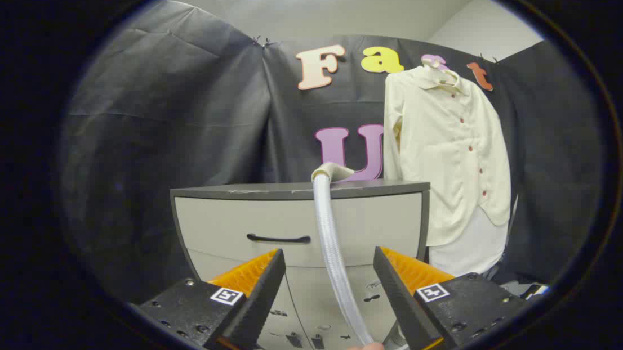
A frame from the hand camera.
If I'm looking through this camera, how far away is the black handle at (278, 239) (millimeters)? -> 305 millimeters
Which of the white cloth at (467, 246) and the point at (471, 91) is at the front, depth-wise? -> The white cloth at (467, 246)
Which is the closer of the two, the grey drawer cabinet at (301, 218) or the cream button-up shirt at (447, 150)? -> The grey drawer cabinet
How far back from the point at (468, 232) is the point at (322, 142) along the optical axis (millimeters)? -> 485 millimeters
400 millimeters: is the point at (184, 128) farther than that from the camera? (Y/N) -> Y
